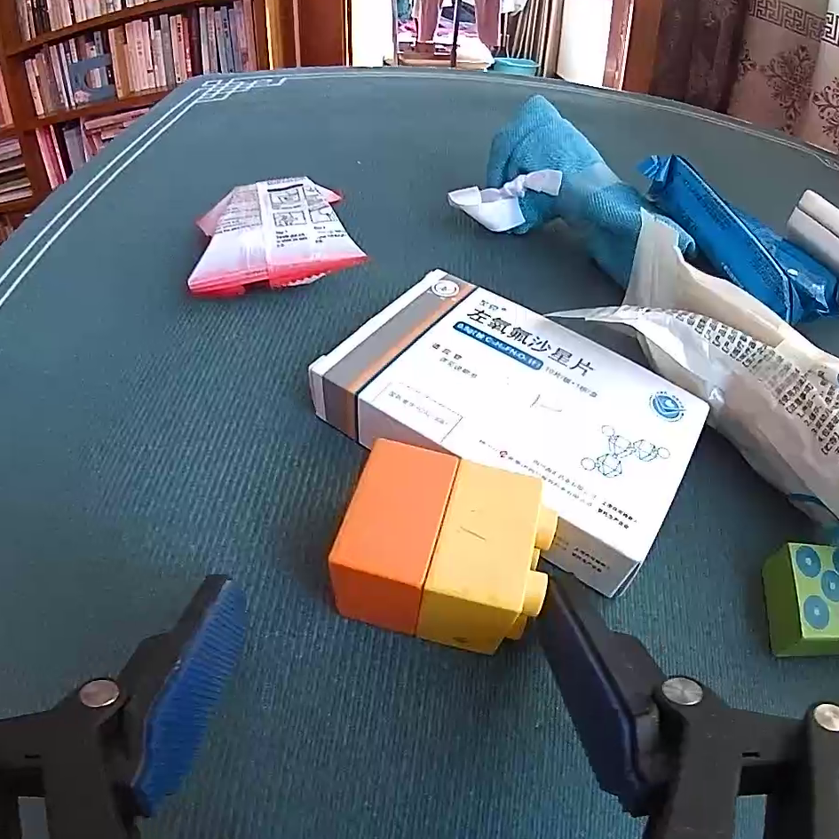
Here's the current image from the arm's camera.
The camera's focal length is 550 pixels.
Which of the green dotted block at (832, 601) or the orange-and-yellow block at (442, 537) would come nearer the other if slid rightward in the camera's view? The orange-and-yellow block.
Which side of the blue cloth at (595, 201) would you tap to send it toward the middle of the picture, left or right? Right.
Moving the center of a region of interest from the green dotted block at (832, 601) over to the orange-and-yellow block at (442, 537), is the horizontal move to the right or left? Left.
